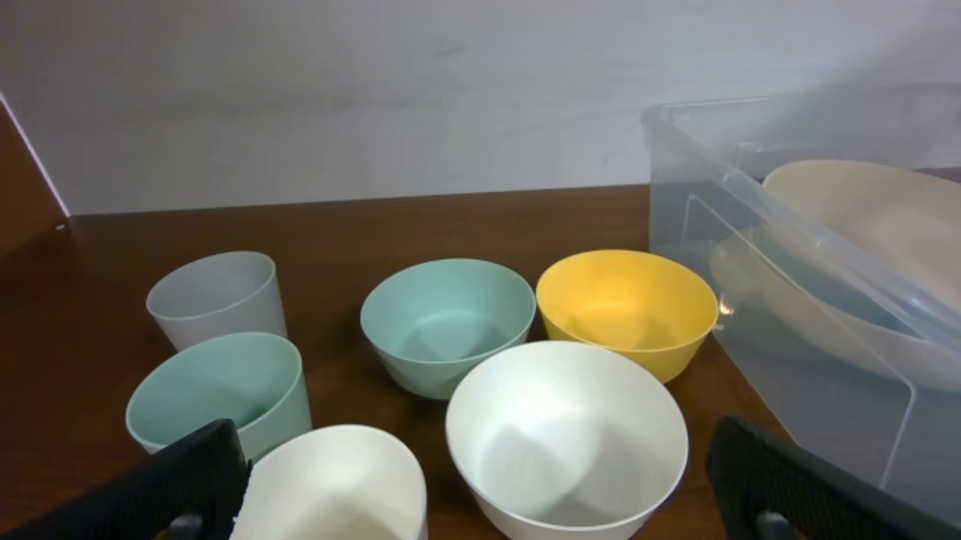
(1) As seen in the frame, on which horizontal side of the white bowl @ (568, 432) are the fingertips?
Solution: Left
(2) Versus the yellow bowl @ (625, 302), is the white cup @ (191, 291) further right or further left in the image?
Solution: Left
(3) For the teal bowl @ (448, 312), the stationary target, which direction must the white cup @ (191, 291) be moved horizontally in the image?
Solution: Right
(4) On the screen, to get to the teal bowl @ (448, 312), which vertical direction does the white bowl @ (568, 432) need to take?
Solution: Up
